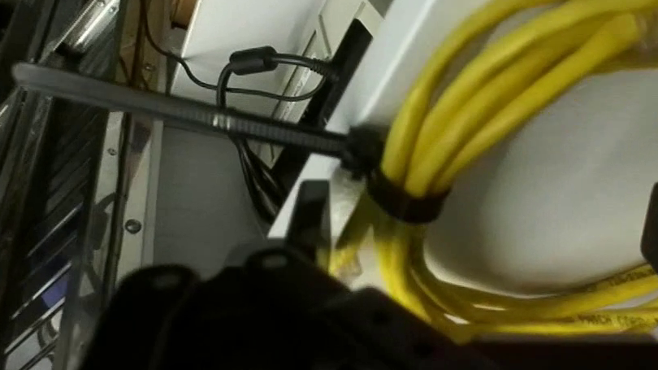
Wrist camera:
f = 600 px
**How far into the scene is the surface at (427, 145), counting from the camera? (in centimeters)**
14.8 centimeters

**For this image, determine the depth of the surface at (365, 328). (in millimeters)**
88 millimeters

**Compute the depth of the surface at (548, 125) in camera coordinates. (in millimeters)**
163 millimeters

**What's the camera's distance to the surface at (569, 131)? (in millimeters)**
165 millimeters

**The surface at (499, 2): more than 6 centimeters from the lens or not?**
yes

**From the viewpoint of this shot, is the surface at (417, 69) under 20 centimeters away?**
yes

